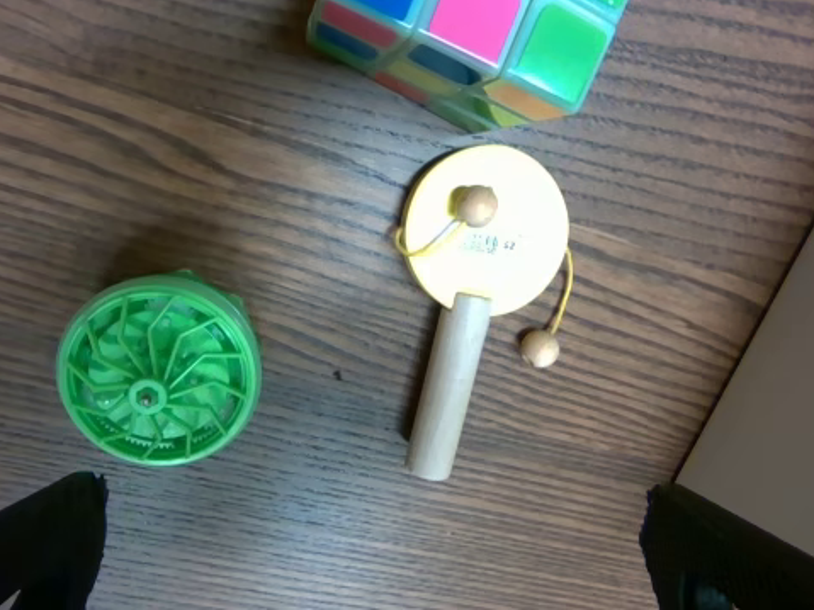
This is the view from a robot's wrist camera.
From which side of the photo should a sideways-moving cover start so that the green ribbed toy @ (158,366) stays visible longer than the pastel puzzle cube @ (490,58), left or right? Right
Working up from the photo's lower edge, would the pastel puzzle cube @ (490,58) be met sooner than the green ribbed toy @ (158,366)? No
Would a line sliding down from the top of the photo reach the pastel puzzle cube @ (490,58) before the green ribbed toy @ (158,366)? Yes
